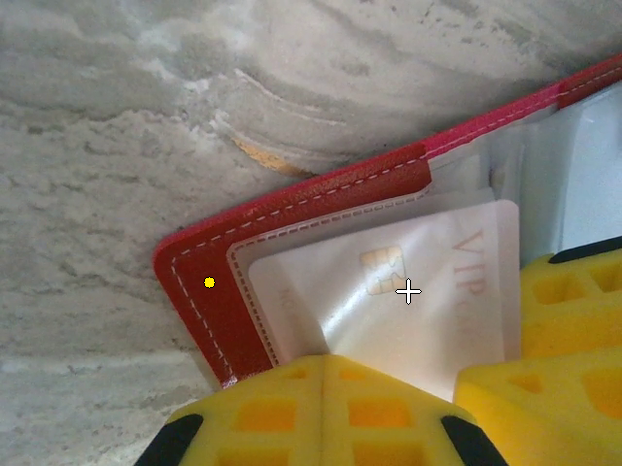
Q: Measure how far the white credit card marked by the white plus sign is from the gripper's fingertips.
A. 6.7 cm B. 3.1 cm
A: B. 3.1 cm
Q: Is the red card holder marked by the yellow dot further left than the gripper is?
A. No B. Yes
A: B. Yes
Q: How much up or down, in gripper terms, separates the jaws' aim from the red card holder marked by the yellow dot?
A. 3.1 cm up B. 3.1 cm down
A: A. 3.1 cm up
